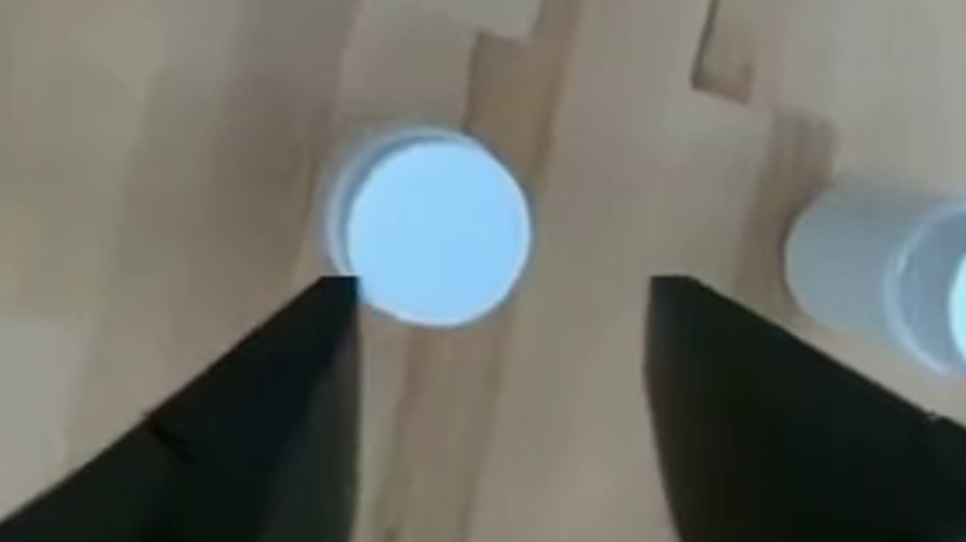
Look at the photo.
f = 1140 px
The round cap at pixel <432, 225> measures 1.4 inches across.
The round cap at pixel <432, 225> appears at a camera distance of 8.3 inches.
